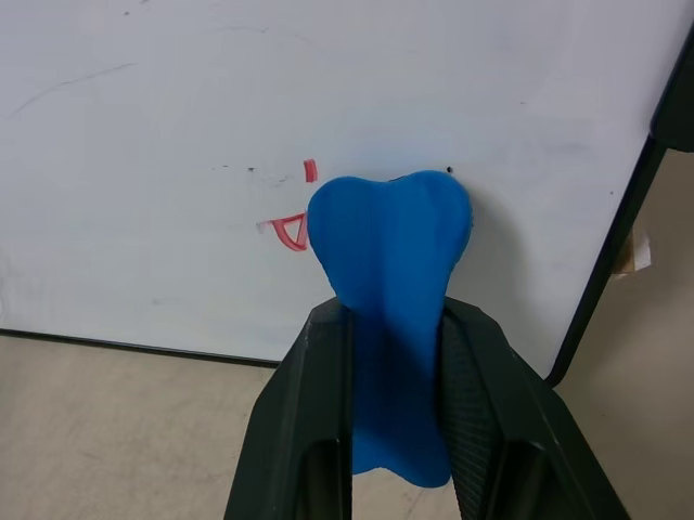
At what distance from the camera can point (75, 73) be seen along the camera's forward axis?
0.323 ft

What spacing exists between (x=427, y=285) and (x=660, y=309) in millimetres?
112

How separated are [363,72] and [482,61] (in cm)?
2.3

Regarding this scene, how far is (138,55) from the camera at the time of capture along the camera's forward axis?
0.304 ft

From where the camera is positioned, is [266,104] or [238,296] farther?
[238,296]

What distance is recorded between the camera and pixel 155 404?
158mm

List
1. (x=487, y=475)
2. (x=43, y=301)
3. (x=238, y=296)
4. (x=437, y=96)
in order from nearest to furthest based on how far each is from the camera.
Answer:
(x=487, y=475) < (x=437, y=96) < (x=238, y=296) < (x=43, y=301)

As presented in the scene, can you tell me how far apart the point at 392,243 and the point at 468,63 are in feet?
0.123

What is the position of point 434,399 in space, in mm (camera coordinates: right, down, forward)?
(19, 28, 85)

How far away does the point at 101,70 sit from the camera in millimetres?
97

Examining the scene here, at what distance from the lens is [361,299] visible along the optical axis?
0.087 meters

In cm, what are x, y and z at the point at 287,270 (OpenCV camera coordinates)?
(-1.6, 0.3, 12.7)

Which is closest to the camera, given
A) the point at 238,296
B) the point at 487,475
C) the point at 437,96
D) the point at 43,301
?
the point at 487,475

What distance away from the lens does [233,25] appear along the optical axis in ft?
0.278

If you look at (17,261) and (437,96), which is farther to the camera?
(17,261)

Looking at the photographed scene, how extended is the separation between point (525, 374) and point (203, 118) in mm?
87

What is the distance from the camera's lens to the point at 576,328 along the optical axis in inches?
4.70

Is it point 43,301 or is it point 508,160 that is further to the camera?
point 43,301

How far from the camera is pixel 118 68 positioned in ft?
0.314

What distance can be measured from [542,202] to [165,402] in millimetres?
143

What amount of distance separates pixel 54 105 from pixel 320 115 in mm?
68

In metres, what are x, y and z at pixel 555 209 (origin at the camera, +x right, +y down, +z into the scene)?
(0.050, -0.012, 0.099)

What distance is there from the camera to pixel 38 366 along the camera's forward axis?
172 mm
